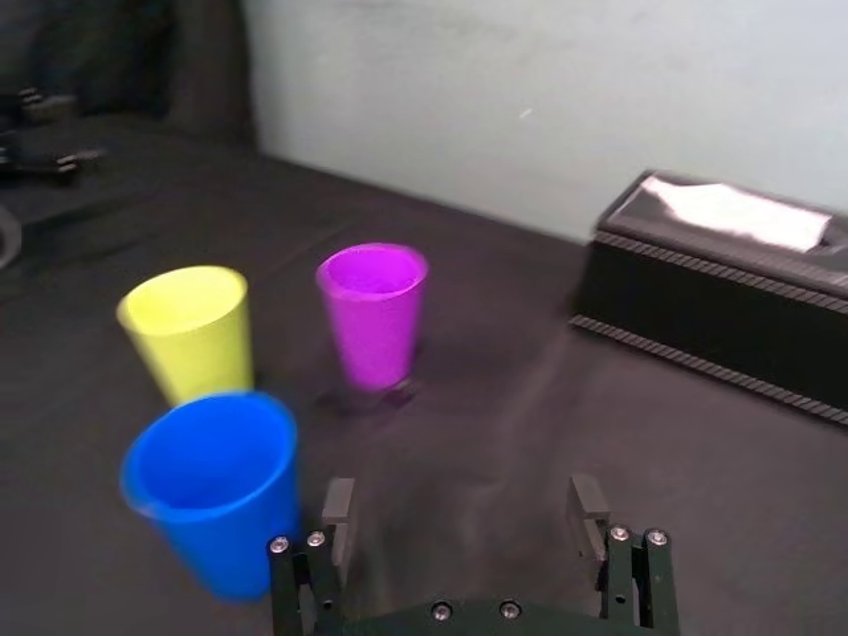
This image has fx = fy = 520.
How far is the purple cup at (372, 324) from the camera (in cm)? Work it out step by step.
Physical size ≈ 9.8 cm
Endpoints: (372, 244), (372, 390)
Size in pixels = 390 − 244 = 146 px
Distance = focal length × physical size ÷ size in pixels = 520 × 9.8 ÷ 146 = 34.9 cm
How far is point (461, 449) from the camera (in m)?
0.319
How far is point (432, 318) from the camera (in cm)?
42.4
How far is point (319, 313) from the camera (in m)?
0.427
